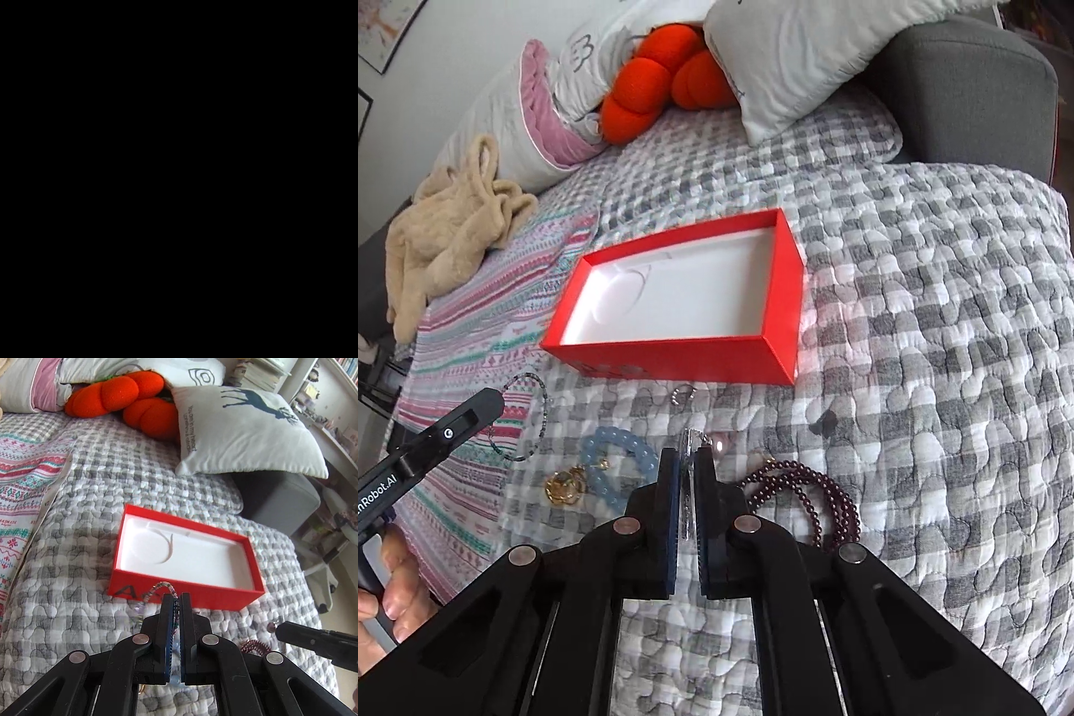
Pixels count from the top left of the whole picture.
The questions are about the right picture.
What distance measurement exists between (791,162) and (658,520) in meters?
0.378

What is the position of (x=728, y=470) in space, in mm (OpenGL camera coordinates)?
(8, -65, -190)

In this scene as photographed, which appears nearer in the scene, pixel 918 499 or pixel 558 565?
pixel 558 565

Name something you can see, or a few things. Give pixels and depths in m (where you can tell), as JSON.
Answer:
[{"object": "quilt", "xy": [946, 341], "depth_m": 0.164}, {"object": "open red box", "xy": [776, 352], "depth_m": 0.166}, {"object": "blue bracelet", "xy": [622, 441]}]

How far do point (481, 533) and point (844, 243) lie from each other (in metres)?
0.504

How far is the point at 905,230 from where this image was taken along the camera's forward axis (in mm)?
210

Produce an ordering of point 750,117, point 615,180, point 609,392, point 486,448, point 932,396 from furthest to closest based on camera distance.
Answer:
point 615,180 → point 486,448 → point 750,117 → point 609,392 → point 932,396

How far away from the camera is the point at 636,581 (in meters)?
0.059

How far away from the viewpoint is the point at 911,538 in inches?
5.02

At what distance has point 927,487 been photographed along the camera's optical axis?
0.447ft

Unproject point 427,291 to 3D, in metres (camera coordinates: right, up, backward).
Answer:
(-0.999, 0.250, -0.852)

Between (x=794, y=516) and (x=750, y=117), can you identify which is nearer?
(x=794, y=516)

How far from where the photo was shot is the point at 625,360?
22.1 cm

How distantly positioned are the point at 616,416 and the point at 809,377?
0.471 ft

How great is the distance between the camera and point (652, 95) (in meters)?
0.512

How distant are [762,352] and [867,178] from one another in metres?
0.211

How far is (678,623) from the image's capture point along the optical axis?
14.9 centimetres

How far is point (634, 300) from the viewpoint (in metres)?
0.246
